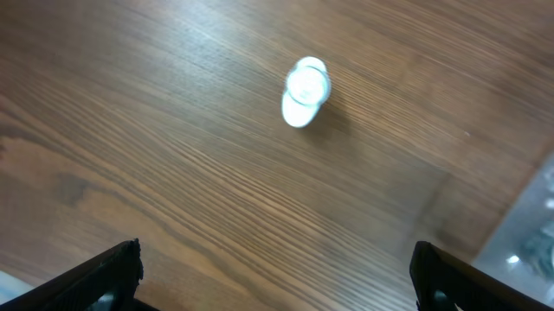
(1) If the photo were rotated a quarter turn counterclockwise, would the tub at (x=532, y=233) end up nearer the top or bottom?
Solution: Top
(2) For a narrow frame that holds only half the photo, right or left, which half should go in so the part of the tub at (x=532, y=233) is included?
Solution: Right
